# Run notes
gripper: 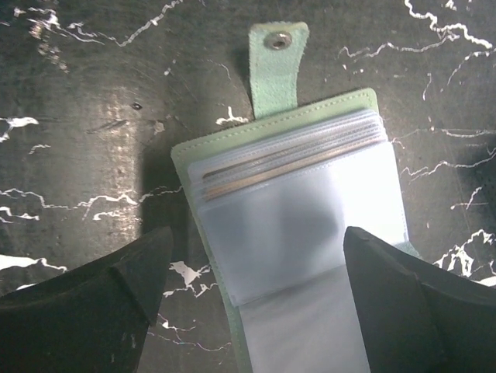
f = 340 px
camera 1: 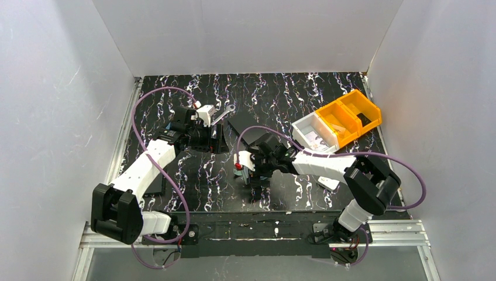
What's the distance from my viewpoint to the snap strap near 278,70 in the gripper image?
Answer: Approximately 14.3cm
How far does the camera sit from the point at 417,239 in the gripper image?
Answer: Approximately 18.7cm
